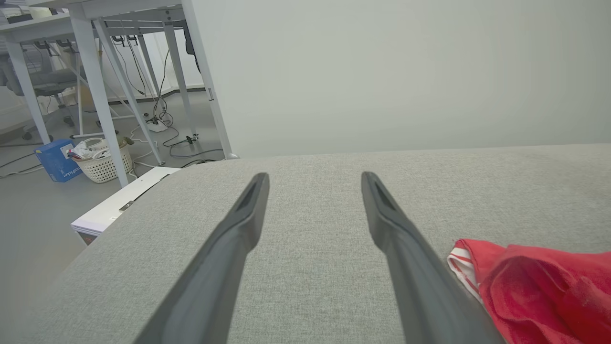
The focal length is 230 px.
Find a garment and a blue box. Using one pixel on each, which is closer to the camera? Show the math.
Garment: at (540, 287), depth ≈ 16.6 cm
Blue box: at (62, 168), depth ≈ 129.0 cm
Comparison: 16.6 < 129.0
Closer: garment
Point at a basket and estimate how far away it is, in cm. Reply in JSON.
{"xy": [98, 168], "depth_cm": 119.6}
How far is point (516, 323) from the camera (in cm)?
15.3
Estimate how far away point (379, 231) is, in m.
0.082
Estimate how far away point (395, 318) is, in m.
0.192
